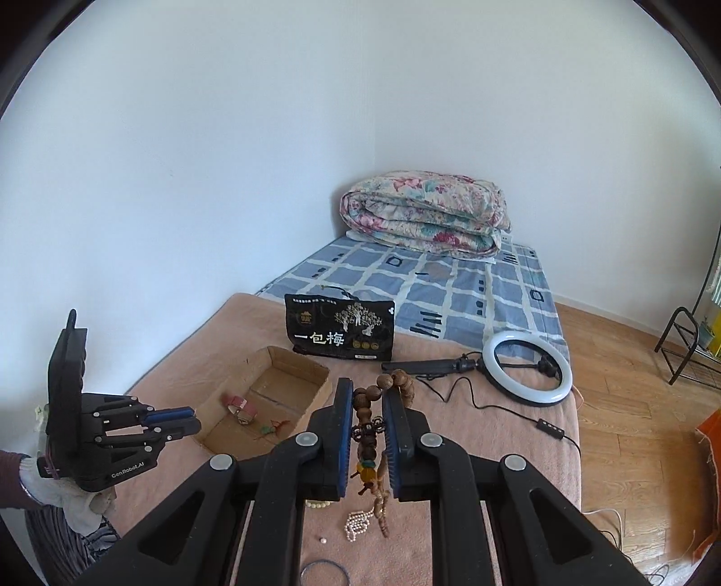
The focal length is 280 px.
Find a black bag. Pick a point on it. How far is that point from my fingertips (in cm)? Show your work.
Where the fingertips would meet: pixel (365, 389), depth ≈ 12.9 cm
Black bag: pixel (324, 326), depth ≈ 59.3 cm
Ahead = object depth - fingertip depth = 59.3 - 12.9 = 46.4 cm
Right of the fingertips ≈ -8.5 cm
Down from the fingertips ≈ -0.8 cm
Distance = √(ahead² + right² + down²) = √(46.4² + (-8.5)² + (-0.8)²) = 47.2 cm
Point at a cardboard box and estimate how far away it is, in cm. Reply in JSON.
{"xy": [284, 383], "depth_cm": 54.9}
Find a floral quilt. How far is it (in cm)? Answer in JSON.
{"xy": [456, 216], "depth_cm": 104.5}
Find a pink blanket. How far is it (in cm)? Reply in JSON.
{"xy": [246, 324], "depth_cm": 71.7}
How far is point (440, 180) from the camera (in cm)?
105.4
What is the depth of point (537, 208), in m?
1.27
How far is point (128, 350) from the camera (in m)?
0.49
